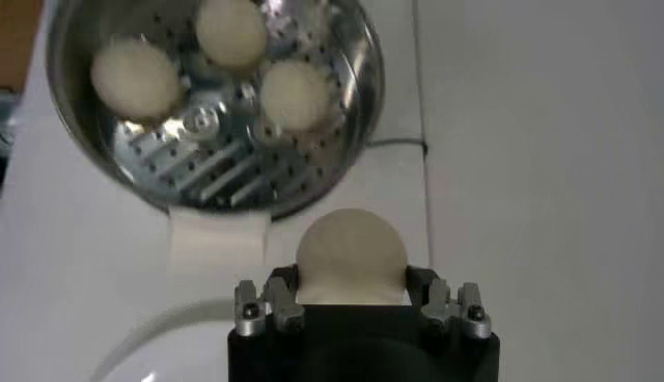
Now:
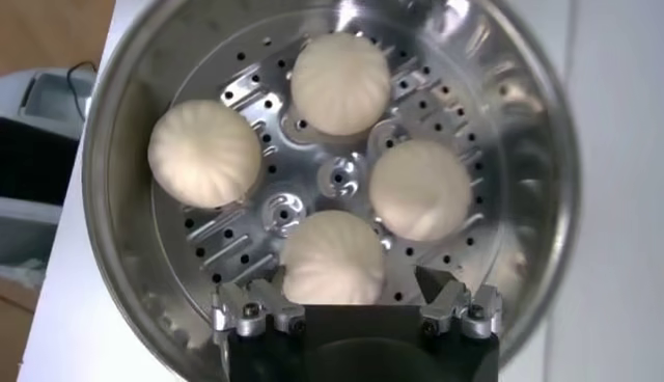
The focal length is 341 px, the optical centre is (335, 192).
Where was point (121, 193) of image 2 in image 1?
[75, 94]
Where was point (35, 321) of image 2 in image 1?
out of view
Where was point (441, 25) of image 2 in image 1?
out of view
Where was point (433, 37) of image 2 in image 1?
out of view
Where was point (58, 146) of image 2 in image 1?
out of view
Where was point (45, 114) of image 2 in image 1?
out of view
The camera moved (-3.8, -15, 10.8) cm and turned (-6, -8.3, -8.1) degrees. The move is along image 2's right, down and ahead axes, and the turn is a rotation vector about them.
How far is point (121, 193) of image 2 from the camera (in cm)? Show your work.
Match in image 1: (75, 94)
Lens distortion: small
Corrected for the turn = (75, 94) rotated by (6, 8.3, 8.1) degrees = (155, 34)
Disparity in y = 34 - 193 = -159 px
Pixels from centre = 34 - 192 = -158 px
Depth = (focal length * move down - pixels from centre * move ahead) / disparity = (341 * (-15) - (-158) * 10.8) / (-159) = (-5115 - (-1706.4)) / (-159) = -3408.6 / (-159) = 21.4 cm
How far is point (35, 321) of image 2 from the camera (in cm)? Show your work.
Match in image 1: out of view, so can't triangulate
Depth by eye ≈ 37.4 cm
